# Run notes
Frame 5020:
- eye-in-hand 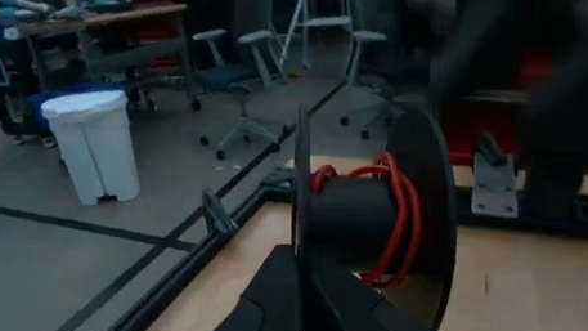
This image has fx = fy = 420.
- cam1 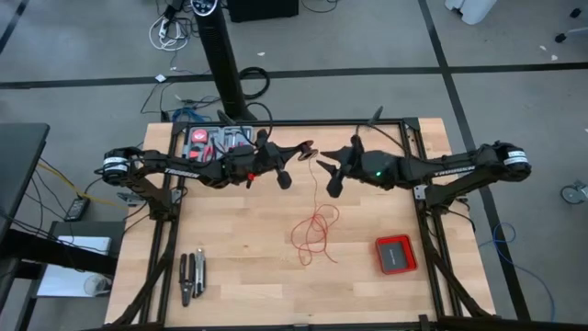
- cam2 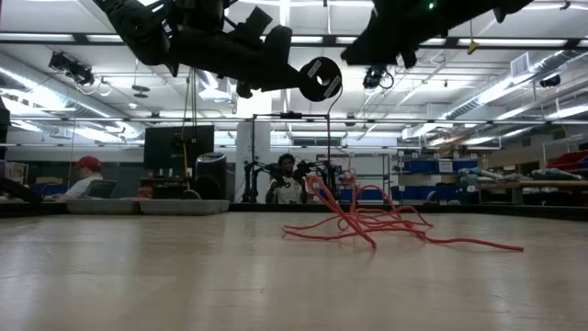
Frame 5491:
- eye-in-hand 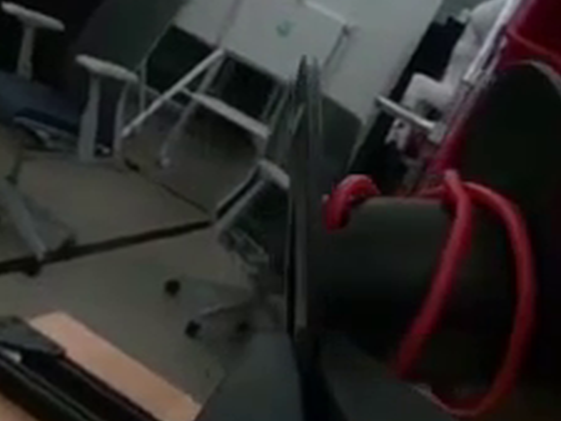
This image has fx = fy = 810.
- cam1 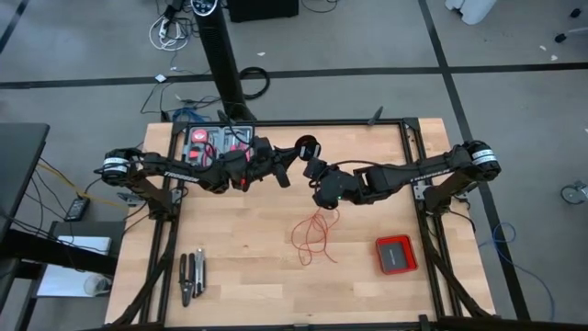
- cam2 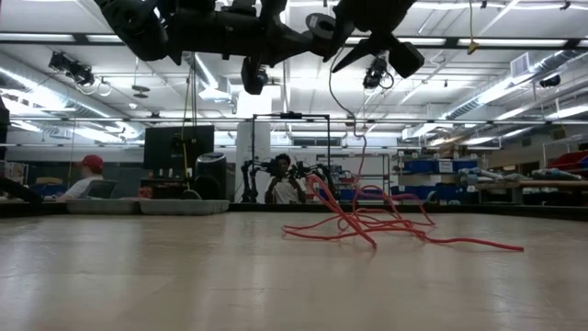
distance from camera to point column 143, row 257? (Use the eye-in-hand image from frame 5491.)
3.56 m
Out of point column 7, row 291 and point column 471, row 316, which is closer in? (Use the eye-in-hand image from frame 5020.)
Point column 471, row 316
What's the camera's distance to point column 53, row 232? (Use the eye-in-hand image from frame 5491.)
3.19 m
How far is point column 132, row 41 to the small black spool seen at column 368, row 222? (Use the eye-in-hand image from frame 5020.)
4.12 m
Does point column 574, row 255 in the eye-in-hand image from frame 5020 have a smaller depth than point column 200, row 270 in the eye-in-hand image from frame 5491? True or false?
True
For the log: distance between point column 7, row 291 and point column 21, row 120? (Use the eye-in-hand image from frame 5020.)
2.27 m
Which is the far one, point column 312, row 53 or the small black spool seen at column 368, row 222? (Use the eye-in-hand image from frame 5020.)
Point column 312, row 53
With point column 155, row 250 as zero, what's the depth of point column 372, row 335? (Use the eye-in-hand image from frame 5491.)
-3.64 m
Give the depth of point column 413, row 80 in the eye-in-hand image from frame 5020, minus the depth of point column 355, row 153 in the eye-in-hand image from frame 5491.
-0.49 m
